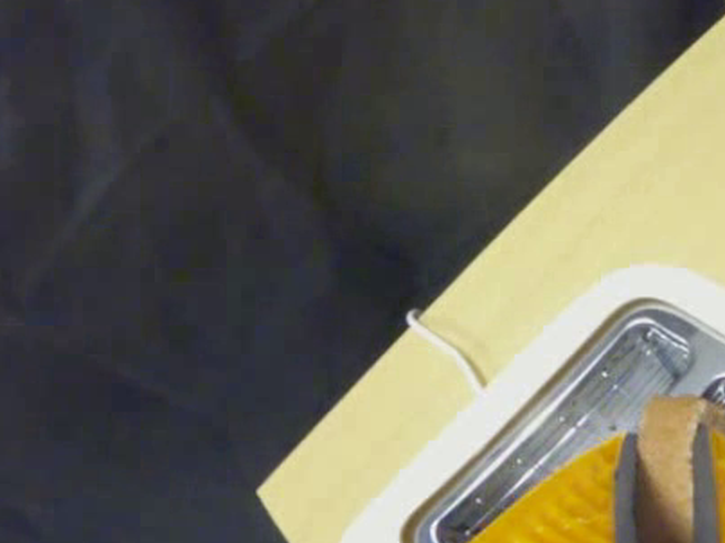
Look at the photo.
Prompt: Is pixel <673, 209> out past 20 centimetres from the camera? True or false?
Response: true

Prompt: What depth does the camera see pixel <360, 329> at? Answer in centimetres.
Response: 72.2

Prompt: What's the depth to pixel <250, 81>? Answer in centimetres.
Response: 55.6

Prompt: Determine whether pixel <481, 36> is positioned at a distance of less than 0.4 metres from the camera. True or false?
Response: false

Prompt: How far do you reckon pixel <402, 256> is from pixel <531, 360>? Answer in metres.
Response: 0.503

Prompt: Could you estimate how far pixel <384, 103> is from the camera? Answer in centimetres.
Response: 61.0

